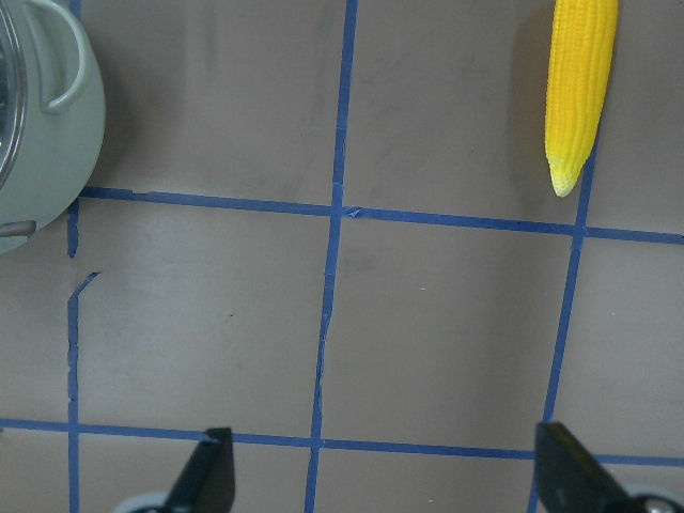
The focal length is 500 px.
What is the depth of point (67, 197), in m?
0.407
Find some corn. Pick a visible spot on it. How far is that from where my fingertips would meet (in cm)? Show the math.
Where the fingertips would meet: at (381, 436), depth ≈ 16.0 cm
Corn: at (585, 24), depth ≈ 40.7 cm
Ahead = object depth - fingertip depth = 40.7 - 16.0 = 24.7 cm
Right of the fingertips ≈ 18.7 cm
Down from the fingertips ≈ -25.1 cm
Total distance = √(ahead² + right² + down²) = √(24.7² + 18.7² + (-25.1)²) = 39.9 cm
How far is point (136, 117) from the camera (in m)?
0.449
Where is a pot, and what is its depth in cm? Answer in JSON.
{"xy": [50, 82], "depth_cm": 32.8}
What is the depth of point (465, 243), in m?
0.480
